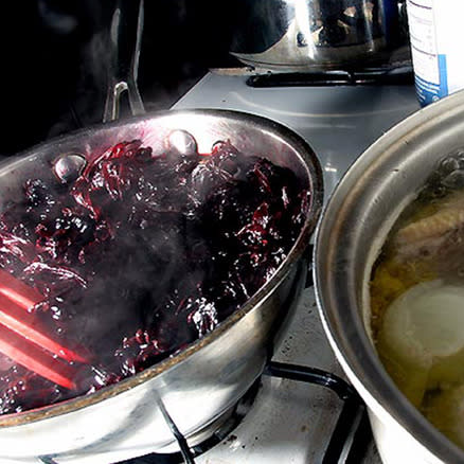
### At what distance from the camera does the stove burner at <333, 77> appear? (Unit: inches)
26.5 inches

